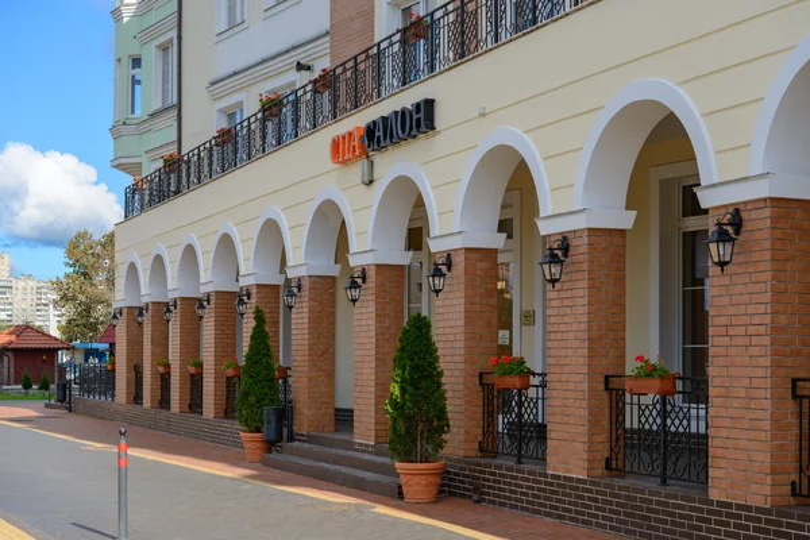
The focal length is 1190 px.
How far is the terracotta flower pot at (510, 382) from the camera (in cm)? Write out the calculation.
Endpoints: (494, 383), (530, 381)
Real size ~ 39.4 cm
Size in the image = sqrt((530 - 494)**2 + (383 - 381)**2) = 36 px
Depth = focal length * real size / size in the image = 1190 * 39.4 / 36 = 1302.4 cm
